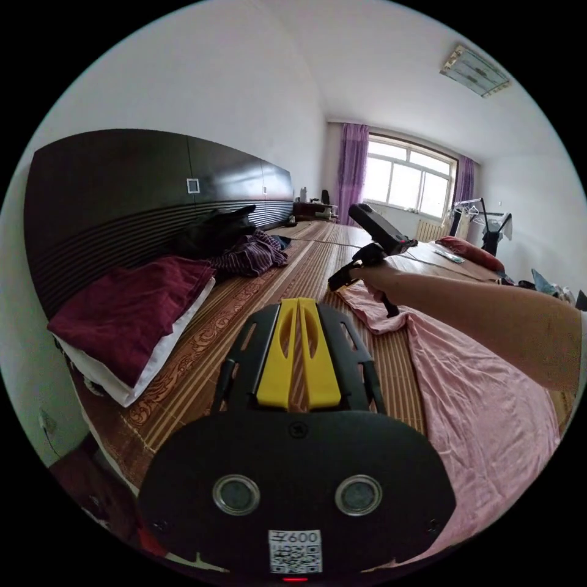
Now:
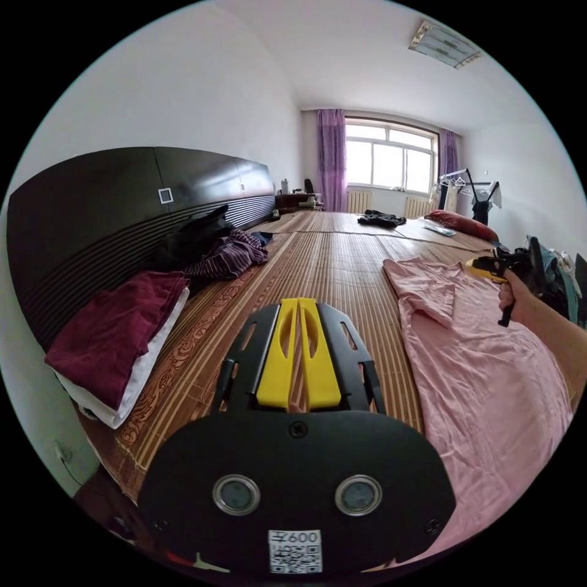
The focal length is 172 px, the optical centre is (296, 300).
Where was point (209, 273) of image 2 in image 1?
[231, 268]
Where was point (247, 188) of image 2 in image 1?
[268, 191]
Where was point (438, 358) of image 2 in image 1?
[439, 369]
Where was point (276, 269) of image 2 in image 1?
[295, 273]
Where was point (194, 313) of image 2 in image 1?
[215, 304]
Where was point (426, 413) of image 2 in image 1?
[428, 414]
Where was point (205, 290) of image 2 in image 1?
[226, 283]
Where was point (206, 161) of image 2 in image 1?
[234, 158]
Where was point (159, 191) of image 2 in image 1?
[188, 180]
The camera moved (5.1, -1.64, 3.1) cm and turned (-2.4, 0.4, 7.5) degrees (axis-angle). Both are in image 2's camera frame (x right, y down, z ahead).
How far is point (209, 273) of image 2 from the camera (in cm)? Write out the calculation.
In image 1: (231, 268)
Lens distortion: too large to triangulate
Depth by eye ≈ 56.2 cm
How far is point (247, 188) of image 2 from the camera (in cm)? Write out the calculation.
In image 1: (268, 191)
Lens distortion: too large to triangulate
Depth by eye ≈ 144.7 cm
